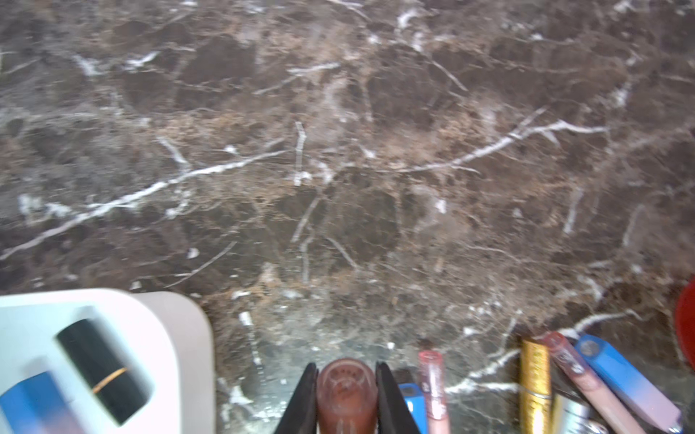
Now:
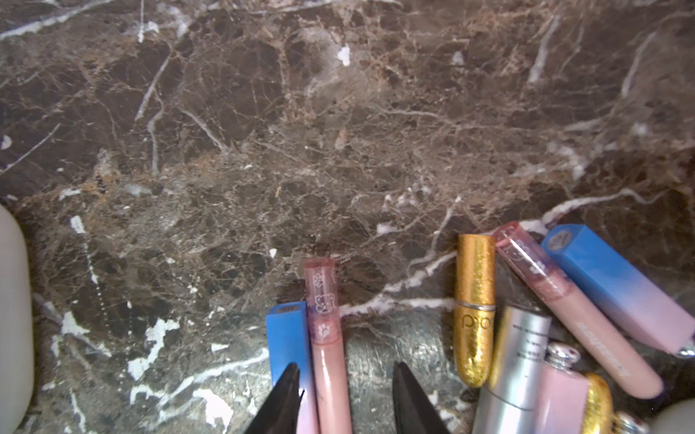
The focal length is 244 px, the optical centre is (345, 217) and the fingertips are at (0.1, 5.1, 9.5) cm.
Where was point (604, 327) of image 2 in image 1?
[622, 411]
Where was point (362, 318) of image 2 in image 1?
[454, 396]
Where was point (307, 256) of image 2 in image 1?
[415, 349]
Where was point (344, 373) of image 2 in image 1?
out of view
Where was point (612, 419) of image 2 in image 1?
out of view
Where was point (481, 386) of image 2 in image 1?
out of view
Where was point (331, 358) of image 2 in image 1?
[444, 430]
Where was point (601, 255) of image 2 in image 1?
[619, 364]
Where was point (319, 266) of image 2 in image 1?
[435, 362]
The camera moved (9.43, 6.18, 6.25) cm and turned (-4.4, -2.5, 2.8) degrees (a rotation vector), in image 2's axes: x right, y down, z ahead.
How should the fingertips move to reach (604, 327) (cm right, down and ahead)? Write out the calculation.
Match in image 1: (622, 411)
Lens distortion: small, but non-square pixels can throw off triangulation
Depth ~ 12.7 cm
Right of the camera ~ 13.5 cm
Down from the camera ~ 5.3 cm
Offset = (right, down, depth) - fingertips = (13.5, 5.3, 12.7) - (0.1, 5.1, 9.5) = (13.4, 0.2, 3.2) cm
Is that point where the fingertips would close? no
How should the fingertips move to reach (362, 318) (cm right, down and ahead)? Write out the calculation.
Match in image 1: (454, 396)
Lens distortion: small
Without the rotation = (454, 396) rotated by (4.4, 2.5, -2.8) degrees = (469, 366)
Disparity in x = 469 - 362 = 107 px
Pixels from centre = 469 - 345 = 124 px
Depth = (focal length * move right - pixels from centre * move ahead) / disparity = (244 * 9.43 - 124 * 6.25) / 107 = (2300.92 - 775) / 107 = 1525.92 / 107 = 14.3 cm
Right of the camera ~ 1.0 cm
Down from the camera ~ 5.5 cm
Offset = (right, down, depth) - fingertips = (1.0, 5.5, 14.3) - (0.1, 5.1, 9.5) = (0.9, 0.4, 4.8) cm
Is that point where the fingertips would close? no
